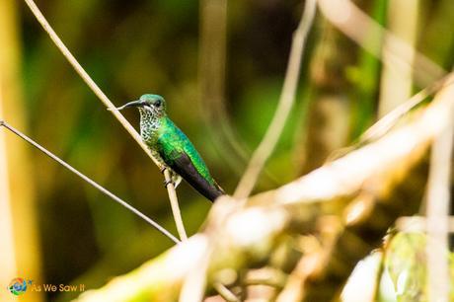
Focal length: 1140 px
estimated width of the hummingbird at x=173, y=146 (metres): 0.03
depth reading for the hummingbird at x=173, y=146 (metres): 0.90
